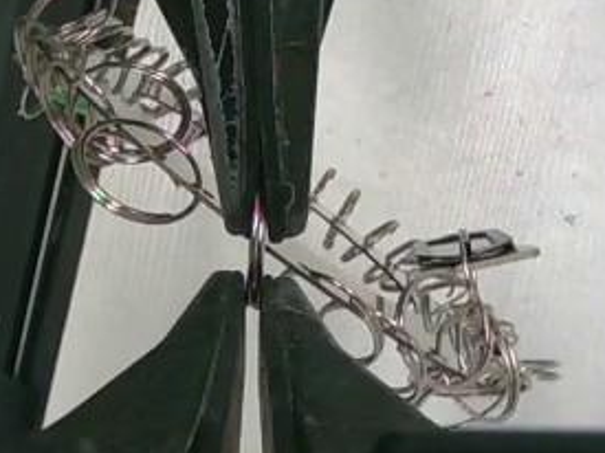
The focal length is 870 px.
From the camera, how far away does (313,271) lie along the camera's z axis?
408mm

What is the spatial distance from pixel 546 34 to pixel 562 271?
111mm

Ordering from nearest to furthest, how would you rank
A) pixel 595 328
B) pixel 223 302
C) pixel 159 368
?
pixel 159 368 → pixel 223 302 → pixel 595 328

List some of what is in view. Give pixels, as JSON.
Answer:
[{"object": "chain", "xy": [388, 273]}]

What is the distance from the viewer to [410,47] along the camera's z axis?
0.408 m

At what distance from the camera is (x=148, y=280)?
415mm

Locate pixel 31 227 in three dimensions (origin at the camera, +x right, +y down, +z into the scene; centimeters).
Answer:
(-13.2, 0.0, 41.9)

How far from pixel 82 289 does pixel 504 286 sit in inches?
7.86

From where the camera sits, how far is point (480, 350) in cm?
40.6

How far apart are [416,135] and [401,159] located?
0.013 m

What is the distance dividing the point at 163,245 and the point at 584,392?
0.206 meters

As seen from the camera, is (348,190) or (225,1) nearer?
(225,1)

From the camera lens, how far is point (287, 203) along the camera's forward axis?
133 mm

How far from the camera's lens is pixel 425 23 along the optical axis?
16.07 inches

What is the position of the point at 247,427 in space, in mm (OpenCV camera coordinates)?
(-26, 94, 410)

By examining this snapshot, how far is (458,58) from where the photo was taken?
40.7 centimetres

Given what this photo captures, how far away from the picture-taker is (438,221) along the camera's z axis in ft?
1.336

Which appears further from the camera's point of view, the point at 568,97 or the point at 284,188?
the point at 568,97
